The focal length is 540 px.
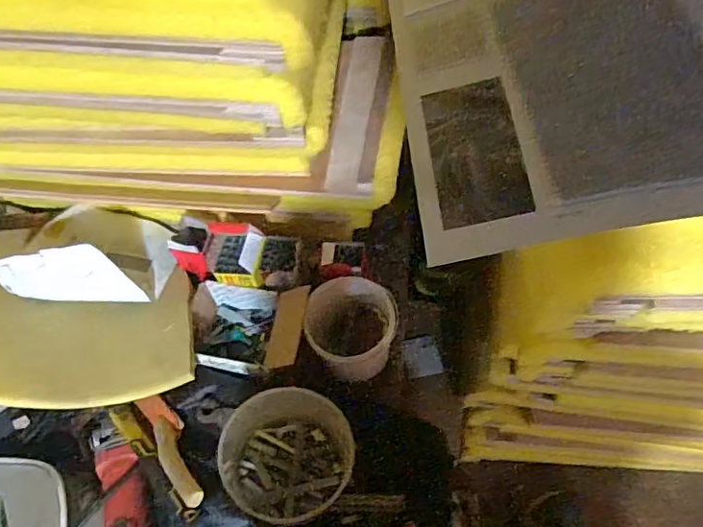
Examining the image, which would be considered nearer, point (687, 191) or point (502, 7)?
point (687, 191)

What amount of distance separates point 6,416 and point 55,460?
0.096m

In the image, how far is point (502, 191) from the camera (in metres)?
0.338

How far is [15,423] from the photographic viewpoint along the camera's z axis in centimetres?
70.0

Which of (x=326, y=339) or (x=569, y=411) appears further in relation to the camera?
(x=569, y=411)

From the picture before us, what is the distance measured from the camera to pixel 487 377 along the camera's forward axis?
110.9 cm

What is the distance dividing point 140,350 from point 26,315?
162mm

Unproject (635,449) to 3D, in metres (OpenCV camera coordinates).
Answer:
(0.670, 0.443, 1.221)

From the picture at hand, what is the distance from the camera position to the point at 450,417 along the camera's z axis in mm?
1153

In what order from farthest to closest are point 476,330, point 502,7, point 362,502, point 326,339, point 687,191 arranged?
point 476,330 → point 326,339 → point 362,502 → point 502,7 → point 687,191

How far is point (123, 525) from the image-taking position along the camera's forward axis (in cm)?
61.0

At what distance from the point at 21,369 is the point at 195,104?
406 mm

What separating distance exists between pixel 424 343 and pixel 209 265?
565 millimetres

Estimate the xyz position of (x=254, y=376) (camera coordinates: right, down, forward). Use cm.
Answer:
(-13.1, 15.6, 71.6)

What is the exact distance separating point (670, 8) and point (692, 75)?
64mm

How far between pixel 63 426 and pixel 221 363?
22.6cm

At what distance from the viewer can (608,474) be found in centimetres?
122.5

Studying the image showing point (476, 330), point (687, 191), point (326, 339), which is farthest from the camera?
point (476, 330)

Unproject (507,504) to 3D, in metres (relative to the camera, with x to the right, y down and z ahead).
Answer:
(0.363, 0.561, 1.185)

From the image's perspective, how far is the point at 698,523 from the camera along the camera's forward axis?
1.184m

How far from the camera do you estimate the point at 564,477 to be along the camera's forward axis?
1226 mm

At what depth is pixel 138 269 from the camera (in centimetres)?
83.0

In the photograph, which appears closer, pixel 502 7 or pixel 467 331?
pixel 502 7
